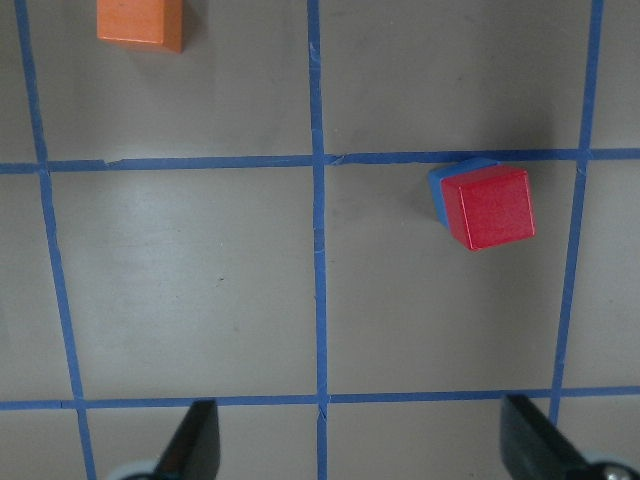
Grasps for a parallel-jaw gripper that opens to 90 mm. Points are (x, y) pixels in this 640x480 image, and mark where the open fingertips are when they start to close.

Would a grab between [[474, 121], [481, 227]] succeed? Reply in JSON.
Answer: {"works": false, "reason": "finger_hits_object"}

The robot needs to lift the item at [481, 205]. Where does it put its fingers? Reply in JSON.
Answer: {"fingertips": [[429, 225], [536, 182]]}

